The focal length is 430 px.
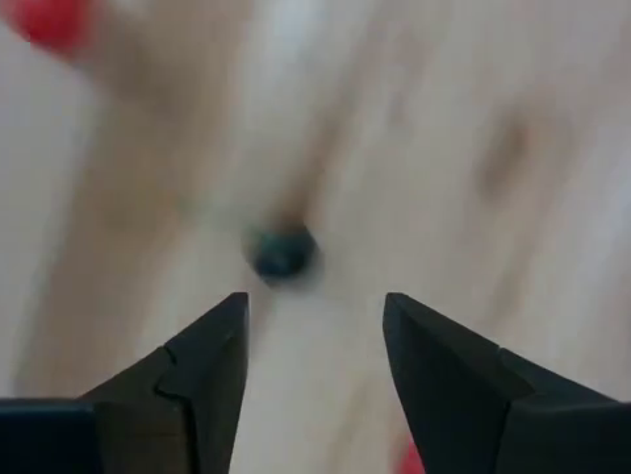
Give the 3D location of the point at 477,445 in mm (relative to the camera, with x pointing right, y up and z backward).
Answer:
(25, -33, -68)

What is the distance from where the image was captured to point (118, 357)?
16.4 centimetres

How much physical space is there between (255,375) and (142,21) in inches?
5.53

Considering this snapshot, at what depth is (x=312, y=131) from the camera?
0.160 metres

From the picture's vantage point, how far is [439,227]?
180 millimetres

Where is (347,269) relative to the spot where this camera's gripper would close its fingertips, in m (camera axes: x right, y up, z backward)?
(0.011, 0.007, -0.066)

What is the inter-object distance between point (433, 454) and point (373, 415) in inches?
4.74

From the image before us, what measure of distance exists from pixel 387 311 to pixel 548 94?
0.422 feet

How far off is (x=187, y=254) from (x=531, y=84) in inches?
5.94

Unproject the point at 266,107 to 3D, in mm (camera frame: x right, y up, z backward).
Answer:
(-18, 47, -154)

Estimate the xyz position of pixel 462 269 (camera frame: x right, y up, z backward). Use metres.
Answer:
(0.062, -0.014, -0.187)

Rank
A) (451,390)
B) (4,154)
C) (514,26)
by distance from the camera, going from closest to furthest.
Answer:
(451,390)
(4,154)
(514,26)

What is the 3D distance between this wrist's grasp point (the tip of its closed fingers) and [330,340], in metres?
0.076

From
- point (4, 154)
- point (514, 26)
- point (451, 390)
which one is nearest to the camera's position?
point (451, 390)

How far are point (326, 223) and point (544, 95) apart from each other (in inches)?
4.00

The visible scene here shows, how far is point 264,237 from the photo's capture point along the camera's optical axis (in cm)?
16.2

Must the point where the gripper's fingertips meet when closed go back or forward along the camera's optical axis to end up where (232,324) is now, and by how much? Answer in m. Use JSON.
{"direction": "back", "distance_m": 0.027}

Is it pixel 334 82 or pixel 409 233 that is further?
pixel 409 233

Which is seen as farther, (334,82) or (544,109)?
(544,109)

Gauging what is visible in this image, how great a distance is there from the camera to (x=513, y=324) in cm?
19.9

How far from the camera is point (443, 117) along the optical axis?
170 millimetres

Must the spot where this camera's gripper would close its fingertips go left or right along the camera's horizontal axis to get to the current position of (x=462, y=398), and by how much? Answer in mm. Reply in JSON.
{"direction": "right", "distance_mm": 22}

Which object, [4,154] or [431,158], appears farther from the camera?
[431,158]

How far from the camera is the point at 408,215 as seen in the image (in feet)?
0.577

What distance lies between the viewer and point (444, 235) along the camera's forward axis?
0.595 ft

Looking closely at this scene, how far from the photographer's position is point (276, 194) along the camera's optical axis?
0.162m

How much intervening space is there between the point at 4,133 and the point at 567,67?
0.212 meters
